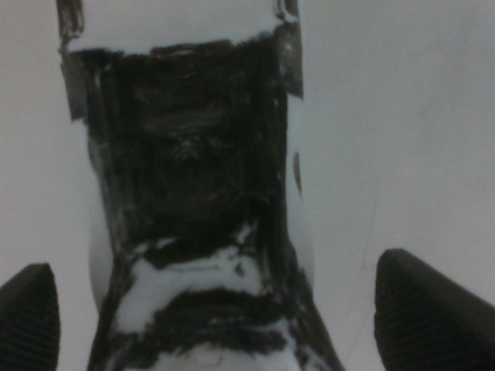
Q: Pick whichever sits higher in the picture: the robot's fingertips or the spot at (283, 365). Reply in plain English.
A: The robot's fingertips are higher in the picture.
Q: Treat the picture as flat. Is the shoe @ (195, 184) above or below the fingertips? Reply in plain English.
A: In the picture, the shoe @ (195, 184) is above the fingertips.
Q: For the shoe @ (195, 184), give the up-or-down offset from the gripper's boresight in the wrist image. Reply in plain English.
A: From the hand camera's perspective, the shoe @ (195, 184) is offset from the gripper centerline by 3.5 cm up.
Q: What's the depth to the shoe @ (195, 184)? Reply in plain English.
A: The camera sees the shoe @ (195, 184) at a depth of 8.7 cm.
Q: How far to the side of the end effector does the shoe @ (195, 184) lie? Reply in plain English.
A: Compared with the fingertips, the shoe @ (195, 184) sits off to the side by 0.7 cm to the left.
